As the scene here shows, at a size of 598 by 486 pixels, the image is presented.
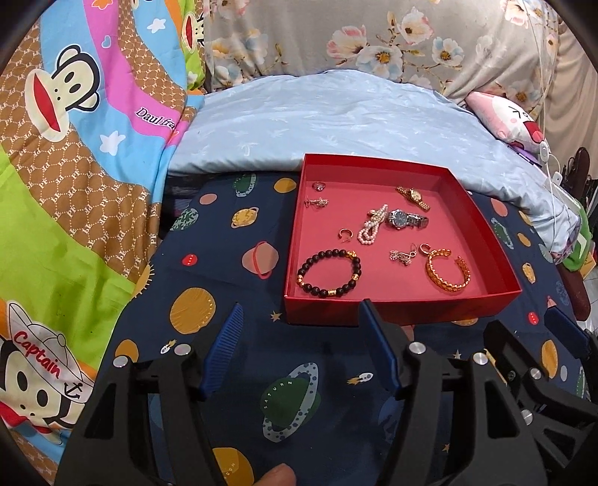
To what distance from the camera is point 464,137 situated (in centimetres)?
50.4

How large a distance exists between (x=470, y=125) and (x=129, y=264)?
110.7cm

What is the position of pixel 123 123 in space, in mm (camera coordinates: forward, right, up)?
(319, -360, 245)

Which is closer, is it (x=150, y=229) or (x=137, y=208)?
(x=137, y=208)

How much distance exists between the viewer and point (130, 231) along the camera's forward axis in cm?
28.5

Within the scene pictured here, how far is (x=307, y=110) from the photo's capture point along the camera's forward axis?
0.520m

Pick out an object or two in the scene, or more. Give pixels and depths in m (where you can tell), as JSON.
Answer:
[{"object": "light blue quilt", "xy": [336, 120], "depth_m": 0.467}, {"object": "navy planet-print cloth", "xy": [232, 232], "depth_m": 0.285}, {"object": "black bead bracelet", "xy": [304, 270]}, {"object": "pearl bracelet", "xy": [372, 226]}, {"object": "silver watch", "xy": [402, 218], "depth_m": 0.276}, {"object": "gold watch", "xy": [414, 194], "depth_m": 0.312}]

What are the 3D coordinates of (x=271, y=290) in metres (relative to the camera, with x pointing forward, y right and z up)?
(0.225, -0.028, -0.047)

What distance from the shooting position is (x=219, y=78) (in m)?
0.846

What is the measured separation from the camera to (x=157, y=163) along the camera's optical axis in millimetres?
344

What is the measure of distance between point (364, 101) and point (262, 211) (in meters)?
0.583

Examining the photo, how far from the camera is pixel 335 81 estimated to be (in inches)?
31.41

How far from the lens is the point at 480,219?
22.9cm

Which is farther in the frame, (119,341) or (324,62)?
(324,62)

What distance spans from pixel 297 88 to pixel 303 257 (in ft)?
2.552

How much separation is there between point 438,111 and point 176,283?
1.001 m

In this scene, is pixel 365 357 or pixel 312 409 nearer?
pixel 312 409

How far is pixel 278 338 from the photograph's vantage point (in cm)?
19.0
